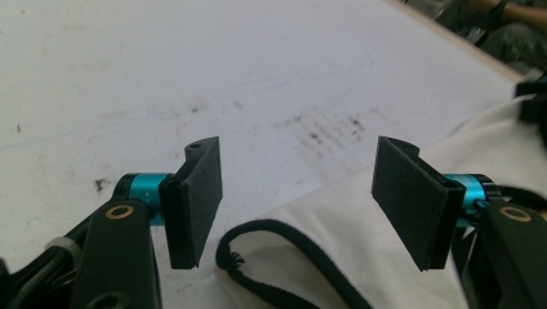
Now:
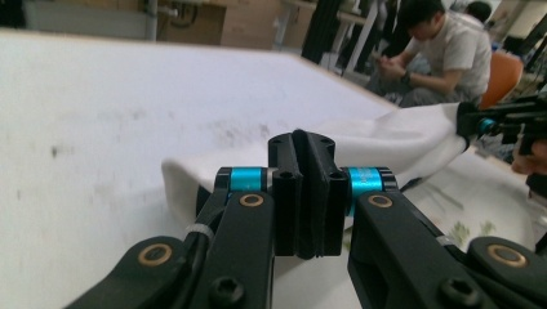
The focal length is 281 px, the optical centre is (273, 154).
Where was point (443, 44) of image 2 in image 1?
out of view
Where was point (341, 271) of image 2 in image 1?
out of view
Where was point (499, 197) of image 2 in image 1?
out of view
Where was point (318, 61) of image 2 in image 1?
out of view
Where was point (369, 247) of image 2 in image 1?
on the gripper
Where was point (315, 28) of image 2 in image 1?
out of view
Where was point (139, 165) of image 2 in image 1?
hidden
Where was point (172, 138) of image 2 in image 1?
[243, 148]
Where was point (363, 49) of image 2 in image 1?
out of view
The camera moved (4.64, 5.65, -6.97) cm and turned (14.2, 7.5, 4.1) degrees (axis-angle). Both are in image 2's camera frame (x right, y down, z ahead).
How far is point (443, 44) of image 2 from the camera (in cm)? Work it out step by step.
Same point in image 1: out of view, so can't triangulate
Depth by eye: about 153.4 cm
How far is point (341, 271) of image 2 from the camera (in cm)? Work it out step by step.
Same point in image 1: out of view, so can't triangulate
Depth by eye: about 17.3 cm
